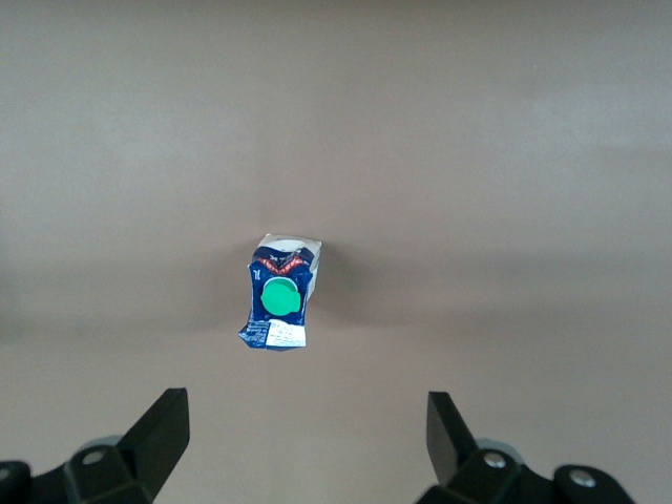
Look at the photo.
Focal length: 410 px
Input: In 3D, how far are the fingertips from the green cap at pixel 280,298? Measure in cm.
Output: 19.8 cm, roughly.
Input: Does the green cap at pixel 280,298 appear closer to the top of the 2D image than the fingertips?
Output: Yes.
